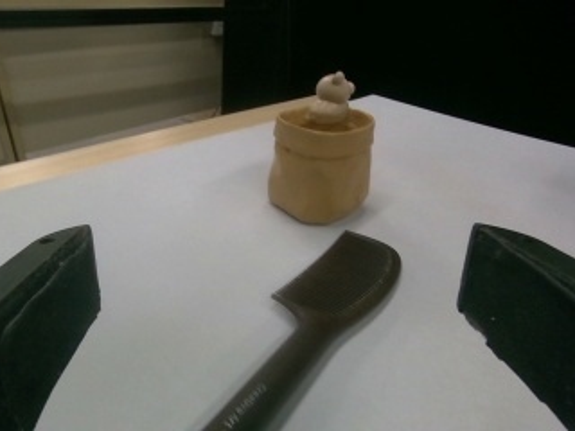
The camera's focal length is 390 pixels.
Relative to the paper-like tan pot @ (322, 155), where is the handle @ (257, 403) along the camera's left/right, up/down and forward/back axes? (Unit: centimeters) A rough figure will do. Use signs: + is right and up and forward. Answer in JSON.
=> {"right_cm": -5, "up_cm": -12, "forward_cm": -12}
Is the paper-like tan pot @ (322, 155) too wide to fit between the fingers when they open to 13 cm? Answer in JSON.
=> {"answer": false}
